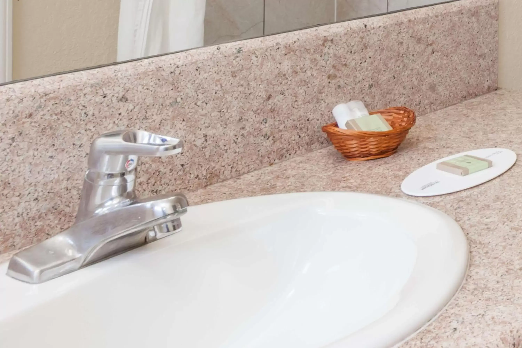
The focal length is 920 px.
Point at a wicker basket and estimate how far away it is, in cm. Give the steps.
Pixel: (372, 139)
Edges: (335, 147), (414, 123)
Apparent span = √((414 - 335)² + (147 - 123)²) = 83 px
Real span ≈ 11.2 cm
Depth = focal length × real span / apparent span = 920 × 11.2 / 83 = 124.1 cm
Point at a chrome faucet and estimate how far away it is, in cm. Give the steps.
Pixel: (107, 210)
Edges: (34, 283), (178, 140)
Apparent span = √((178 - 34)² + (283 - 140)²) = 203 px
Real span ≈ 20.4 cm
Depth = focal length × real span / apparent span = 920 × 20.4 / 203 = 92.5 cm
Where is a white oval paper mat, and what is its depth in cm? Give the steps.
Pixel: (454, 182)
Edges: (402, 189), (516, 157)
Apparent span = √((516 - 402)² + (189 - 157)²) = 118 px
Real span ≈ 14.9 cm
Depth = focal length × real span / apparent span = 920 × 14.9 / 118 = 116.2 cm
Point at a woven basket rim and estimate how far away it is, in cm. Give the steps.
Pixel: (374, 133)
Edges: (323, 131), (414, 118)
Apparent span = √((414 - 323)² + (131 - 118)²) = 92 px
Real span ≈ 12.3 cm
Depth = focal length × real span / apparent span = 920 × 12.3 / 92 = 123.0 cm
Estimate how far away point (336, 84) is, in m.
1.316
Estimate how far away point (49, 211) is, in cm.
101.7
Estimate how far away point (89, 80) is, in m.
1.029
